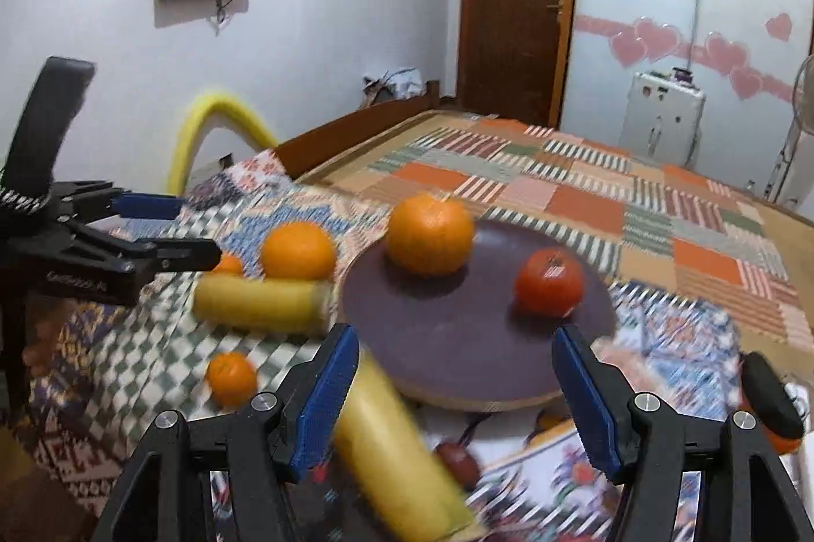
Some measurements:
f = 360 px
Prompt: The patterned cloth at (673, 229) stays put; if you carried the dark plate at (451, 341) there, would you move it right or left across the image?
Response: right

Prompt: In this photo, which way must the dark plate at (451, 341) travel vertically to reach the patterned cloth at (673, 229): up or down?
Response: up

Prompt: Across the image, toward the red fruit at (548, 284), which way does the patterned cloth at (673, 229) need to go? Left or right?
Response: left

